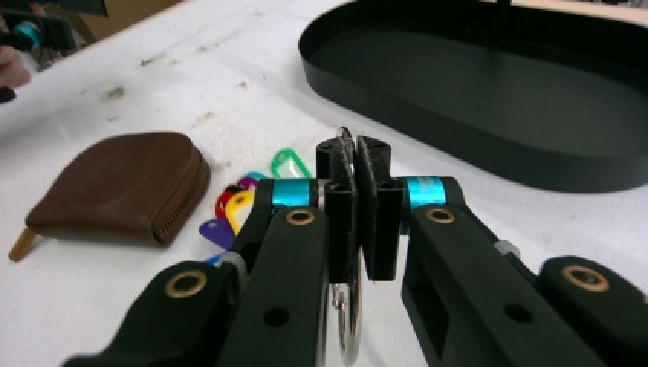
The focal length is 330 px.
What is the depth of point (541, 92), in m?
0.244
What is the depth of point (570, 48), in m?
0.261
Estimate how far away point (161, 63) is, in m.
0.398
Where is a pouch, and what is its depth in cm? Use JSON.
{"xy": [123, 198], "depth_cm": 20.8}
